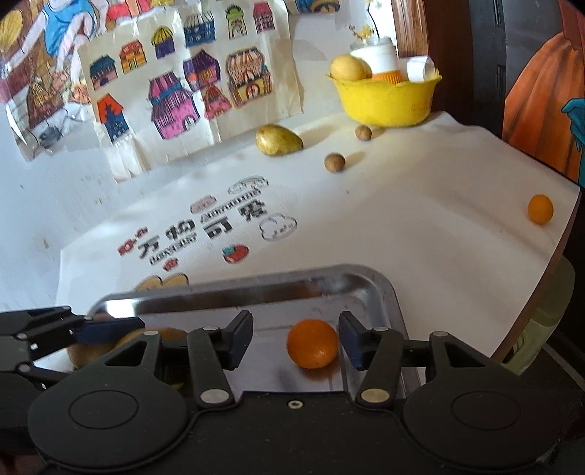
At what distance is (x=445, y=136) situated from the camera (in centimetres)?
38.7

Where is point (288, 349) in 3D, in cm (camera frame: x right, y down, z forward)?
(-0.5, 6.4, 17.3)

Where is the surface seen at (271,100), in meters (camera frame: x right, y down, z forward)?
(-0.045, -0.281, 0.451)

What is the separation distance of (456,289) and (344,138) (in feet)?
1.087

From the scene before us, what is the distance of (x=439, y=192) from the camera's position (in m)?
0.287

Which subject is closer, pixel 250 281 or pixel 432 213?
pixel 250 281

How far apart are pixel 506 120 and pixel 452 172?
0.433m

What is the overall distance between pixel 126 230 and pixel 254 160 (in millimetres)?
236

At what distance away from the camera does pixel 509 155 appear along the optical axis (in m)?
0.324

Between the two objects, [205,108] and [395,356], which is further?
[205,108]

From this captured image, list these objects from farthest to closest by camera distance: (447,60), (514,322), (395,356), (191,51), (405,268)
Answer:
(447,60) → (191,51) → (405,268) → (514,322) → (395,356)

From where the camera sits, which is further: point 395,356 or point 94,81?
point 94,81

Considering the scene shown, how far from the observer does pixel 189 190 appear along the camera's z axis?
0.403 m

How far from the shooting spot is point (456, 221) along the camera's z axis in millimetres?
249

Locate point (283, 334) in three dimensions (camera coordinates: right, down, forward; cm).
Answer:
(-0.9, 6.1, 19.9)

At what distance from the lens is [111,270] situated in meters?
0.304

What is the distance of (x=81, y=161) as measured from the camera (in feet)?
1.096

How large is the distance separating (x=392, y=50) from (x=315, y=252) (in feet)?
1.249

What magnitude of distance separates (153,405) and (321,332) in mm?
131

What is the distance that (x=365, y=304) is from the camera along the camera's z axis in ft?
0.658

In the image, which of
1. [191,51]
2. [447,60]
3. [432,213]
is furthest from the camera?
[447,60]

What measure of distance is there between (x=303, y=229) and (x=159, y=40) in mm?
375

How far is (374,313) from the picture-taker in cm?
18.9
